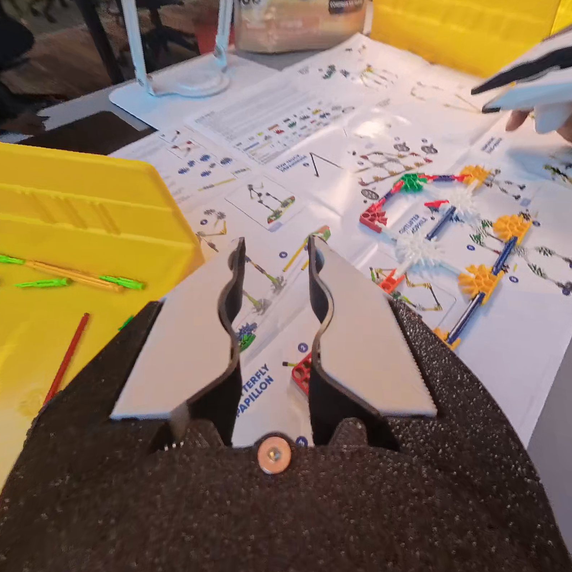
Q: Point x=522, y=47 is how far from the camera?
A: Point x=522, y=47 sits about 36.5cm away.
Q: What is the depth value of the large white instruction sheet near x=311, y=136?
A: Approximately 33.9cm.
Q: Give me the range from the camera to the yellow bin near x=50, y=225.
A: The depth is 18.9cm.
